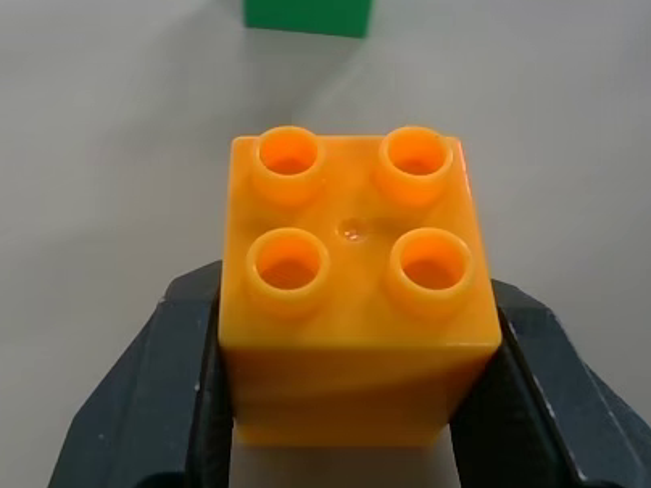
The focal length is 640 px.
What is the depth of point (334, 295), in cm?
7.5
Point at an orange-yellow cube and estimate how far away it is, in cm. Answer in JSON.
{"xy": [361, 327], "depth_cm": 7.2}
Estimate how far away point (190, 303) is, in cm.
7.8
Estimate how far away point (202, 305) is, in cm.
7.8
